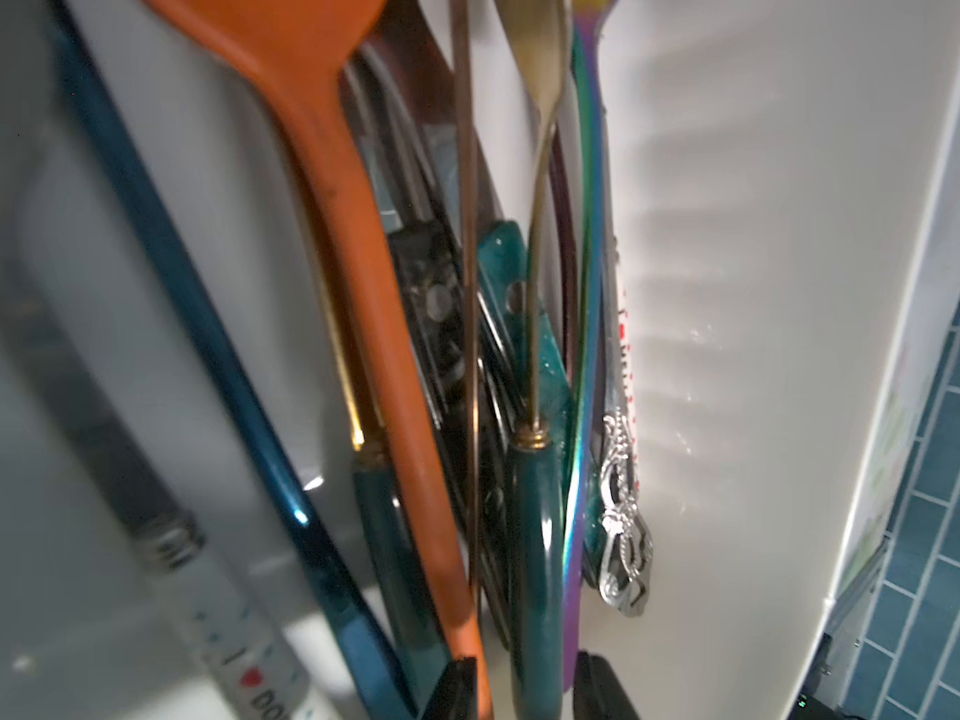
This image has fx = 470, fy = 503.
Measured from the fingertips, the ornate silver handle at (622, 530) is five centimetres away.
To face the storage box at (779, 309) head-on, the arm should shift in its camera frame up.
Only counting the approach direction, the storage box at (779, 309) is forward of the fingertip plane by four centimetres.
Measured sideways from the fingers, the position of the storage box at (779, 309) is six centimetres to the right.
